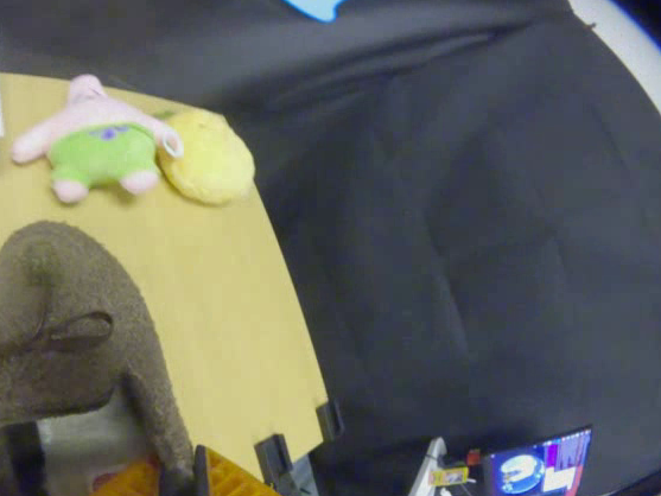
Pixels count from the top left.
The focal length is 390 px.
I want to know how far the worktop located at column 207, row 283 is from the camera. In inches, please. Reply in plain English.
The camera is 22.1 in from the worktop located at column 207, row 283.
I want to know how far point column 457, row 70 is from the camera. In inches, please. Reply in plain English.
The camera is 39.6 in from point column 457, row 70.
I want to know how far point column 453, row 433 is from the camera. In inches, please. Reply in plain English.
The camera is 42.8 in from point column 453, row 433.
I want to know how far point column 189, row 77 is from the camera. In inches, please. Reply in plain English.
The camera is 31.2 in from point column 189, row 77.
I want to know how far point column 374, row 347 is from the camera. In inches, please. Reply in plain English.
The camera is 46.0 in from point column 374, row 347.
